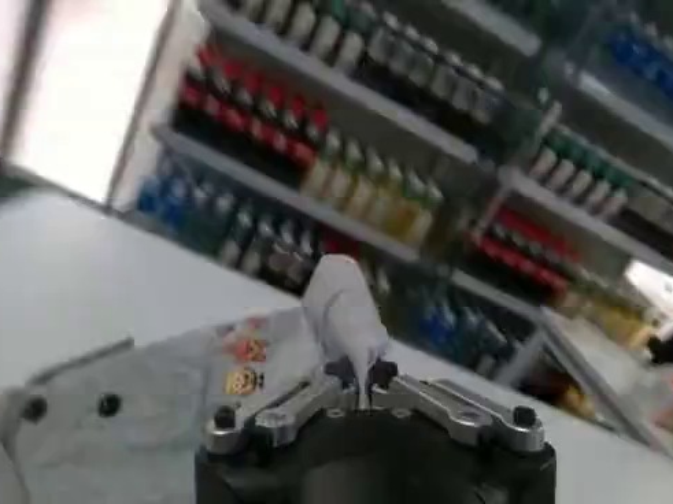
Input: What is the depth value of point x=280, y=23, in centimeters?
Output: around 121.8 cm
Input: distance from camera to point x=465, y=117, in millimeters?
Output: around 1368 mm
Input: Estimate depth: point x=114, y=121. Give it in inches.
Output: around 71.5 in
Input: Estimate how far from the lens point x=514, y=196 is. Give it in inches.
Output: around 66.3 in
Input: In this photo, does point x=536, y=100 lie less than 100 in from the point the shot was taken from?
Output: yes
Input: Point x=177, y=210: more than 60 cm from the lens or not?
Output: yes
